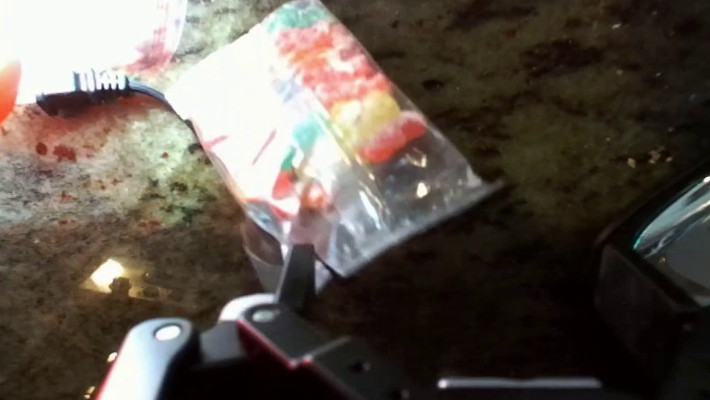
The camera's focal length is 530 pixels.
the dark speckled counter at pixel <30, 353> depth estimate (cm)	29
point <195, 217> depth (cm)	28
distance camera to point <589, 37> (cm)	26
